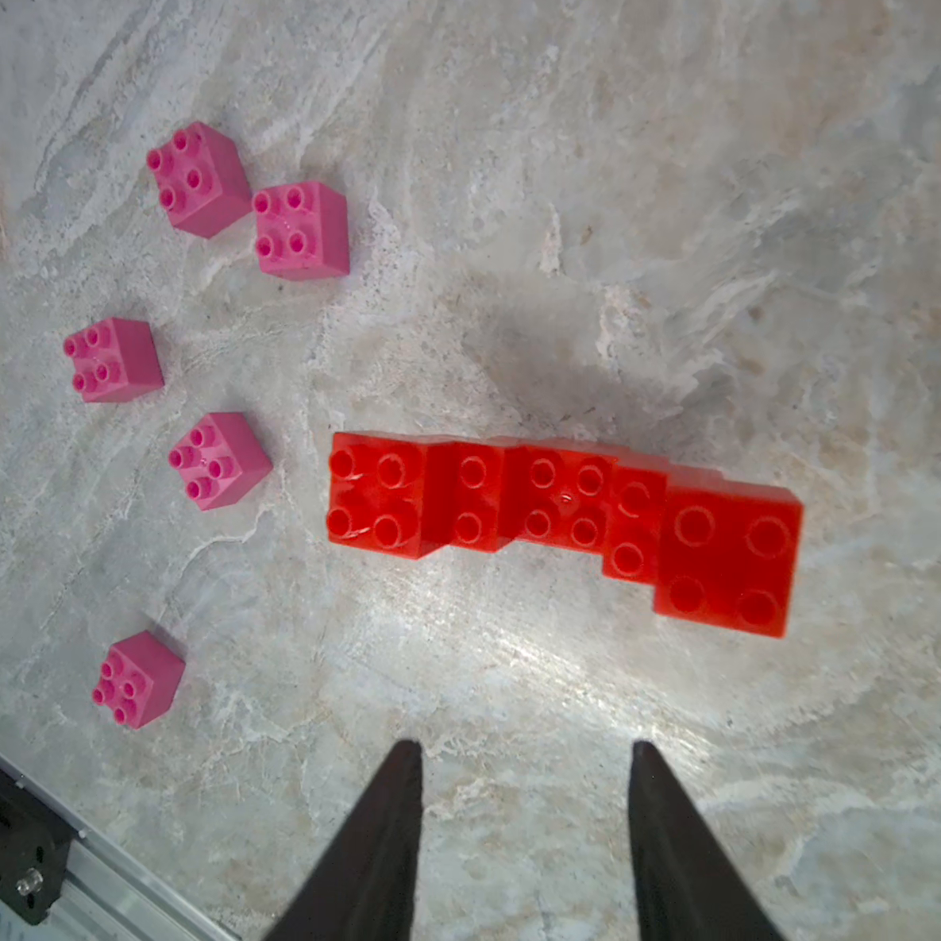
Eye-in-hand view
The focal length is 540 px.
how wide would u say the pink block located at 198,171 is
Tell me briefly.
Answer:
The pink block located at 198,171 is approximately 0.038 metres in width.
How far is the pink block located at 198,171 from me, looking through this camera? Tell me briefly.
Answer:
Looking through the camera, the pink block located at 198,171 is about 0.226 metres away.
